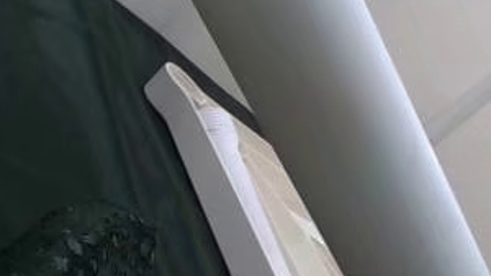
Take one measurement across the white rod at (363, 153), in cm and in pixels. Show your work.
Physical span ≈ 2.4 cm
Opposite edges: (299, 188), (419, 123)
Span in the image = √((419 - 299)² + (188 - 123)²) = 136 px
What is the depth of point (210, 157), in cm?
56.7
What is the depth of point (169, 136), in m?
0.608
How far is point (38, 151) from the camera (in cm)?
38.9
